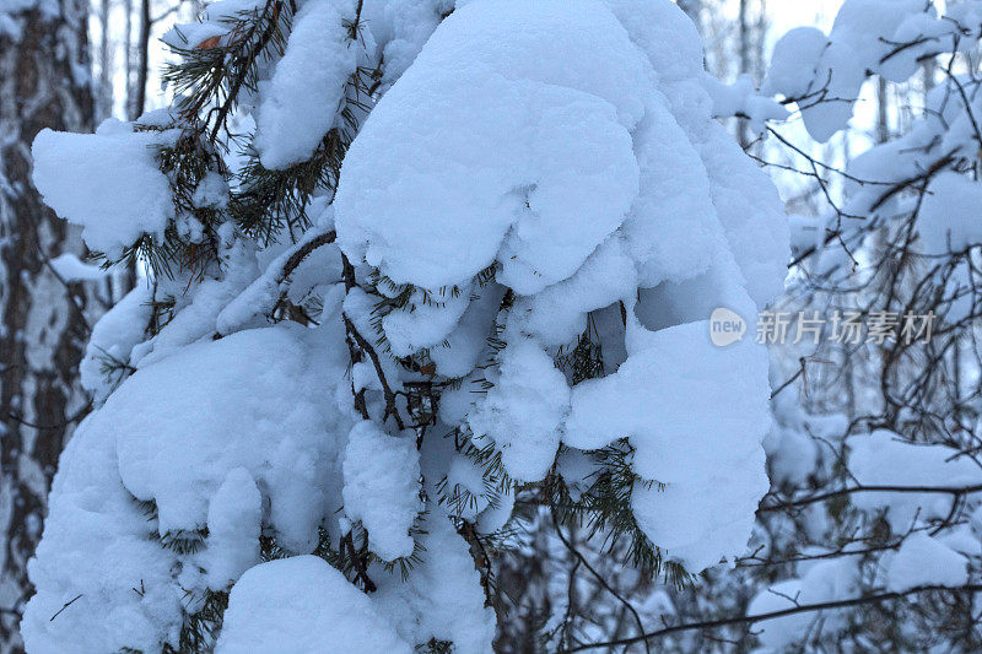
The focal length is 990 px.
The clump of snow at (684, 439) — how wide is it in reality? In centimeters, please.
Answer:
Roughly 24.6 centimeters.
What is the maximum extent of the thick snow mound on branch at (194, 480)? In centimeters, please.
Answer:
Roughly 54.8 centimeters.
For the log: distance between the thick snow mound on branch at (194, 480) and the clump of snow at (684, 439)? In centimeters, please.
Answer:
Roughly 59.6 centimeters.
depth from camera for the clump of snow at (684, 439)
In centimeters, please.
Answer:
Roughly 103.0 centimeters.
